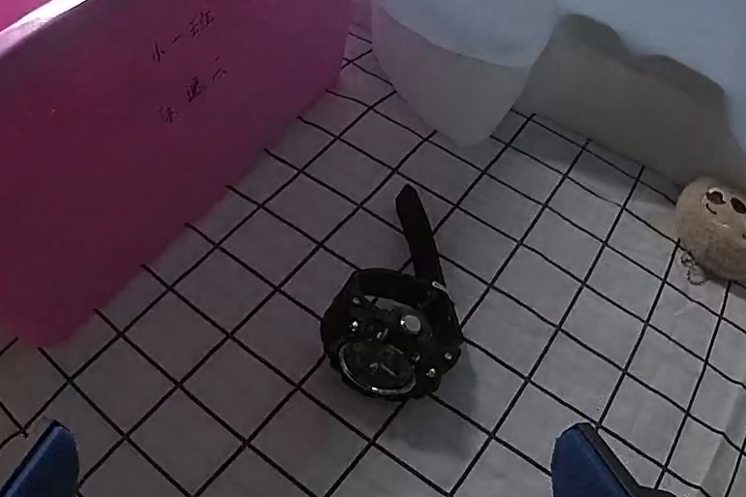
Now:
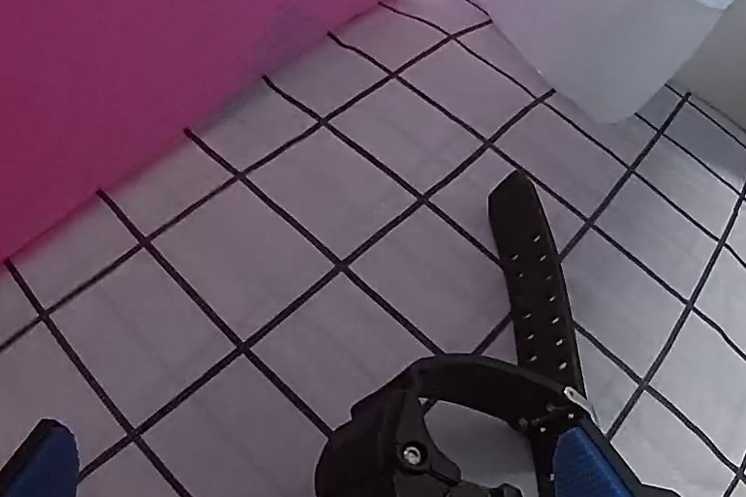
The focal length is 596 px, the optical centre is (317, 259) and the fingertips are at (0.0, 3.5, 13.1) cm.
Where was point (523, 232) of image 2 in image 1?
[413, 217]
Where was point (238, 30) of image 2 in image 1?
[251, 129]
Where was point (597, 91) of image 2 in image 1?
[458, 128]
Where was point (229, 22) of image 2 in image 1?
[247, 127]
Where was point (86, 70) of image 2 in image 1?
[186, 164]
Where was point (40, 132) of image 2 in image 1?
[165, 196]
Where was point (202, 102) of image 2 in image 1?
[234, 170]
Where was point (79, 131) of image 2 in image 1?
[181, 193]
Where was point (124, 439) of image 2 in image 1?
[224, 338]
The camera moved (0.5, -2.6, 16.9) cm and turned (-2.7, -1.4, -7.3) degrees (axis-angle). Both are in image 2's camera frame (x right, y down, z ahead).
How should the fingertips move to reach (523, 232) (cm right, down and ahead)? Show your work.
Match in image 1: (413, 217)
Lens distortion: too large to triangulate
Estimated depth ~ 17.3 cm
Right of the camera ~ 6.3 cm
Down from the camera ~ -0.8 cm
Offset = (right, down, depth) - fingertips = (6.3, -0.8, 17.3) - (0.0, 3.5, 13.1) = (6.3, -4.3, 4.2) cm
Is that point where the fingertips would close? no
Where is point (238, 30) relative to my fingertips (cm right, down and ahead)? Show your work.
Match in image 1: (251, 129)
Lens distortion: too large to triangulate
Estimated depth ~ 18.1 cm
Right of the camera ~ -2.5 cm
Down from the camera ~ -7.4 cm
Offset = (right, down, depth) - fingertips = (-2.5, -7.4, 18.1) - (0.0, 3.5, 13.1) = (-2.5, -10.9, 5.0) cm
Is that point where the fingertips would close? no
